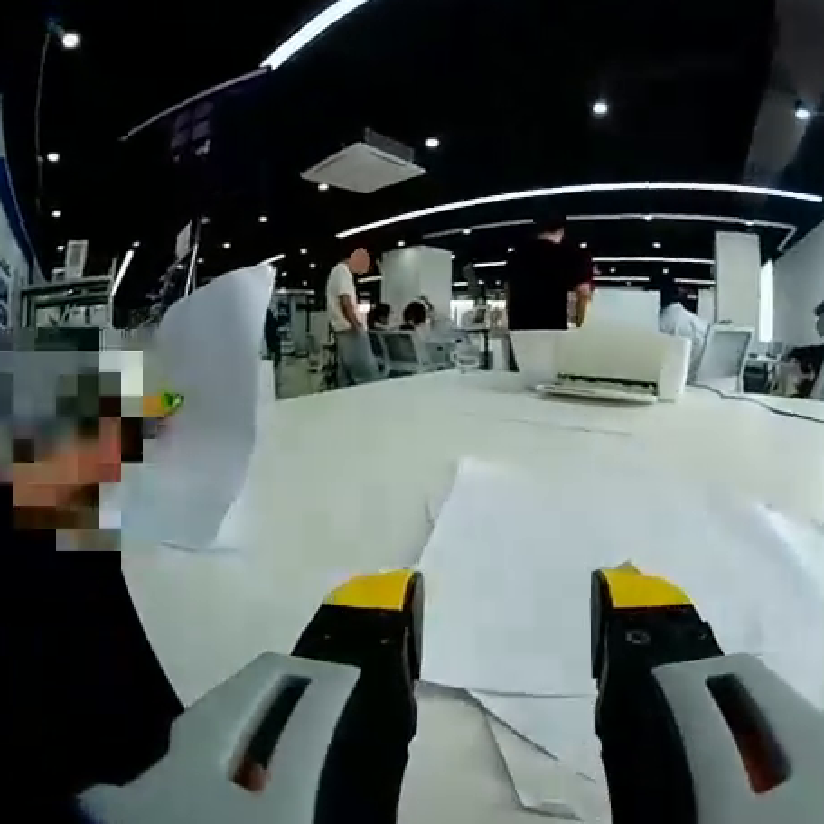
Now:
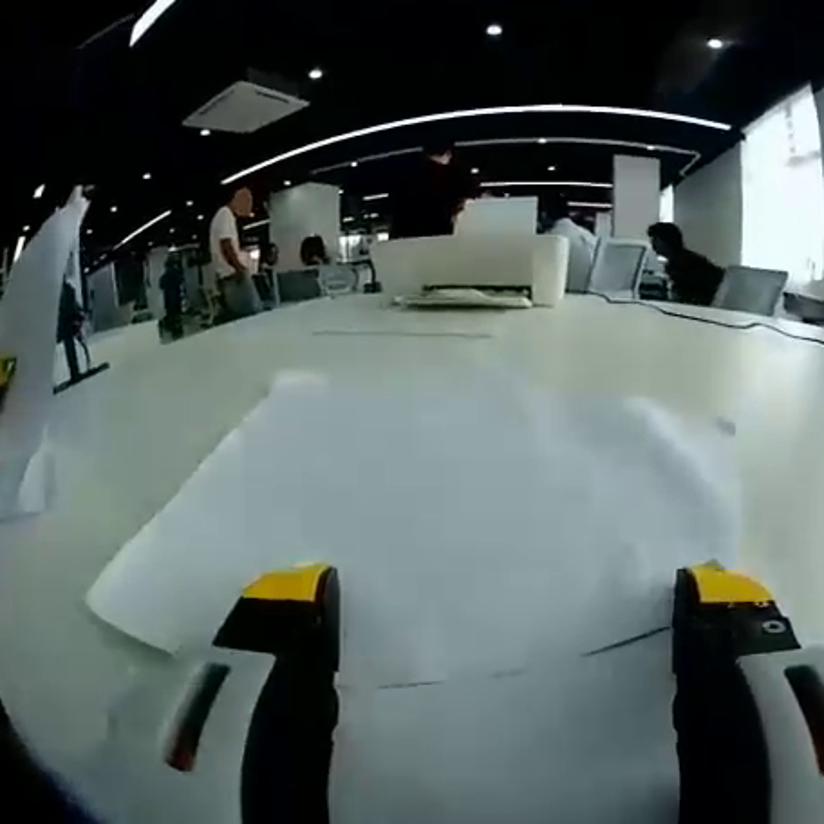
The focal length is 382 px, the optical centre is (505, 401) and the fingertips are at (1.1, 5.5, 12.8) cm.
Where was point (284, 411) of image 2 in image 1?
[478, 498]
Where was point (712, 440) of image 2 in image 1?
[810, 539]
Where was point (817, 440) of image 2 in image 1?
out of view
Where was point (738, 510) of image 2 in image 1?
out of view
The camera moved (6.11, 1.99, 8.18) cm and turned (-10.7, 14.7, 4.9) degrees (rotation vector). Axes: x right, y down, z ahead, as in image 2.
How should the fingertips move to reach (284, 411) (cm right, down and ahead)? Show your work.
In image 1: (478, 498)
Lens distortion: too large to triangulate
Depth ≈ 25.7 cm
Right of the camera ≈ -16.9 cm
Down from the camera ≈ 0.7 cm
Offset = (right, down, depth) - fingertips = (-16.9, 0.7, 25.7) - (1.1, 5.5, 12.8) = (-18.0, -4.8, 12.9) cm
Between the fingers? no
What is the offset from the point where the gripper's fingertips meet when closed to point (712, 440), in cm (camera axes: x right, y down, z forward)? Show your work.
In image 1: (810, 539)
Lens distortion: too large to triangulate
Depth ≈ 21.5 cm
Right of the camera ≈ 13.1 cm
Down from the camera ≈ 2.4 cm
Offset = (right, down, depth) - fingertips = (13.1, 2.4, 21.5) - (1.1, 5.5, 12.8) = (12.0, -3.1, 8.7) cm
Between the fingers? no
